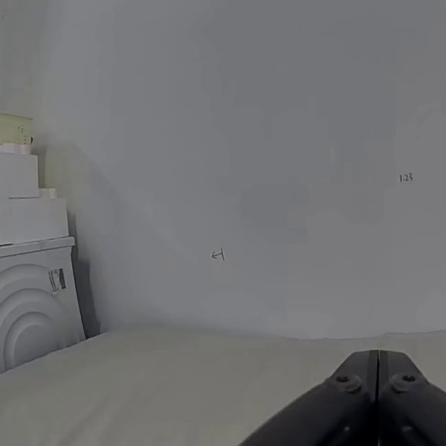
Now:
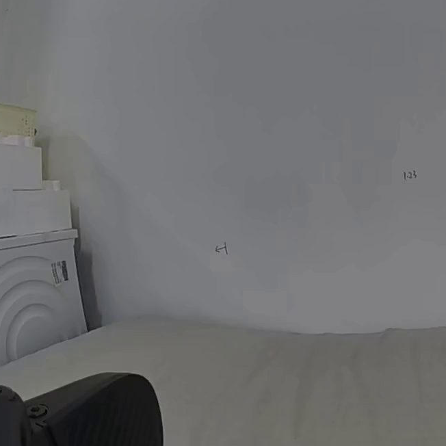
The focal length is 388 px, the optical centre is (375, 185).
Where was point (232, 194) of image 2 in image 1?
[228, 200]
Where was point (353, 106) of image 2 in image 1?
[347, 109]
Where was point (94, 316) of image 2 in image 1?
[92, 324]
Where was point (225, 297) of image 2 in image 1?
[222, 303]
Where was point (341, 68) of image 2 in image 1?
[335, 72]
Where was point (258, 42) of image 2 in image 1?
[252, 46]
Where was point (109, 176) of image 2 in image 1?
[105, 183]
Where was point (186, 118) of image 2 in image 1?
[181, 124]
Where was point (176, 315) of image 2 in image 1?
[174, 322]
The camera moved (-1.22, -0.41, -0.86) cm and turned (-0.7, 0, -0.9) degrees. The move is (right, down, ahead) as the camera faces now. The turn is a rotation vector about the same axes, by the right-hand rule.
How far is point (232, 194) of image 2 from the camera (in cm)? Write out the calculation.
Match in image 1: (228, 200)
Lens distortion: too large to triangulate
Depth by eye ≈ 123.4 cm
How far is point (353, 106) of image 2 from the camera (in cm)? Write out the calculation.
Match in image 1: (347, 109)
Lens distortion: small
Without the rotation = (347, 109) rotated by (0.7, 0, 0.9) degrees = (348, 104)
Parallax in x = 348 - 353 = -5 px, too small to triangulate
Depth by eye ≈ 121.1 cm
